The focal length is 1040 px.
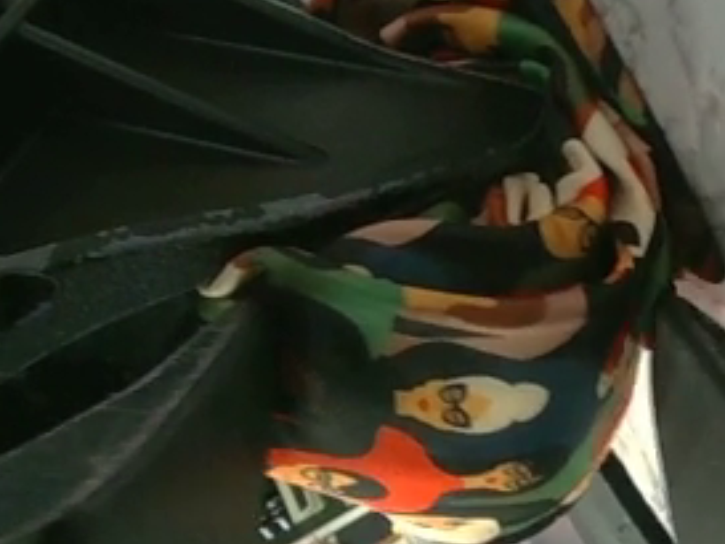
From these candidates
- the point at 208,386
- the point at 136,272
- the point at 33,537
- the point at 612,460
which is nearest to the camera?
the point at 33,537

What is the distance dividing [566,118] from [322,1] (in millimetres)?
51

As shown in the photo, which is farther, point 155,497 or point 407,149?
point 407,149

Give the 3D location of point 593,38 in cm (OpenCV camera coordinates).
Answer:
(3.2, -3.2, 13.9)

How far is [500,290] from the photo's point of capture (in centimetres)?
12.5

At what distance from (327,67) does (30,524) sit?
0.094 m

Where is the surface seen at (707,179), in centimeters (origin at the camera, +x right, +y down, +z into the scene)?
(4.6, -1.2, 13.3)

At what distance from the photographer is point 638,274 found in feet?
0.437

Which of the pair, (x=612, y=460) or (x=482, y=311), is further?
(x=612, y=460)

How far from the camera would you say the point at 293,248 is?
0.138m

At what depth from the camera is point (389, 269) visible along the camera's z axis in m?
0.128

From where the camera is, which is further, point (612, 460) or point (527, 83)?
point (612, 460)

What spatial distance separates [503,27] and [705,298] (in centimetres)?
5.4

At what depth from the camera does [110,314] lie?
141 millimetres

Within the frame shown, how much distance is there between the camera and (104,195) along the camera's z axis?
0.500ft

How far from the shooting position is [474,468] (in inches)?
5.43

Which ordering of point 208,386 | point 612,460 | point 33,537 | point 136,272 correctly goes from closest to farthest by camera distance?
1. point 33,537
2. point 208,386
3. point 136,272
4. point 612,460

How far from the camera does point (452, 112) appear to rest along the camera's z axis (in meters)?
0.141

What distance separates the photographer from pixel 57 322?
13.7cm

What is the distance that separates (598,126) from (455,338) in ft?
0.117

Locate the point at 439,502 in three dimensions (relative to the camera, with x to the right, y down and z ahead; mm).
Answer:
(11, 31, 145)

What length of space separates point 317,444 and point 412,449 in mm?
13

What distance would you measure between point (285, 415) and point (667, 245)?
0.058 m
